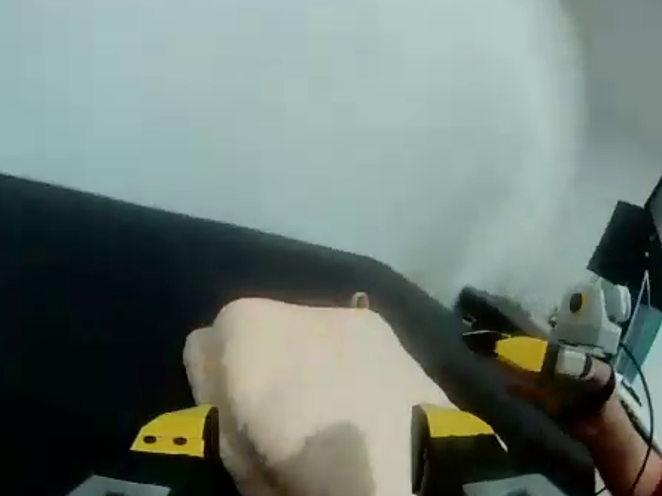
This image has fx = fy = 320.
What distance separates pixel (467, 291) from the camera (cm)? Pixel (467, 291) sits about 127.9 cm away.
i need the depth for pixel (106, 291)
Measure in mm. The depth is 193 mm.
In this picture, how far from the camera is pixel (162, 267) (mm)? Maybe 269 mm.
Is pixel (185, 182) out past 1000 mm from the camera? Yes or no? no
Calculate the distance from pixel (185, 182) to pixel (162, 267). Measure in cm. My estimate is 19.8 cm.
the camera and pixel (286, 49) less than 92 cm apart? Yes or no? yes
